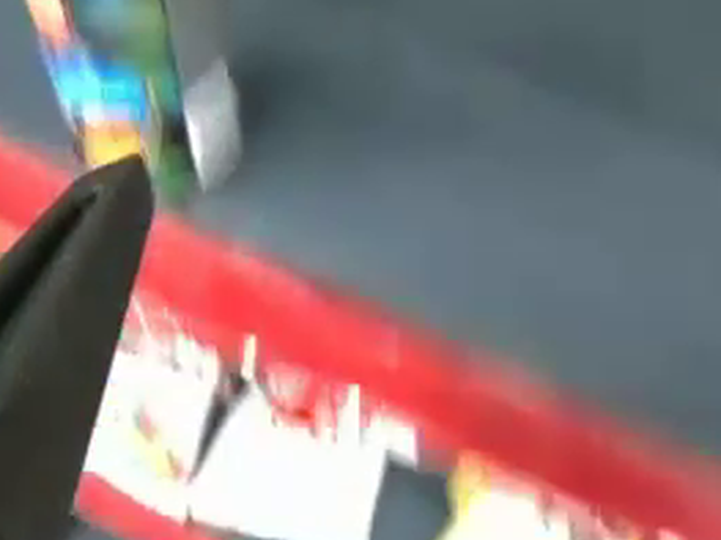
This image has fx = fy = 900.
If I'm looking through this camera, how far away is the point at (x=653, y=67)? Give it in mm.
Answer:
409
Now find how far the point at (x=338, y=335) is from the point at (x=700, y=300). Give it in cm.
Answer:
14
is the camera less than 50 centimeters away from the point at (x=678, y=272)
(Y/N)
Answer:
Y.
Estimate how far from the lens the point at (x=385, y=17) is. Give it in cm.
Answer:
42
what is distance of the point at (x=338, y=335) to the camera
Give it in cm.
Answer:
33
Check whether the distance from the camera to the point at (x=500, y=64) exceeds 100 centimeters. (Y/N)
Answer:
N.
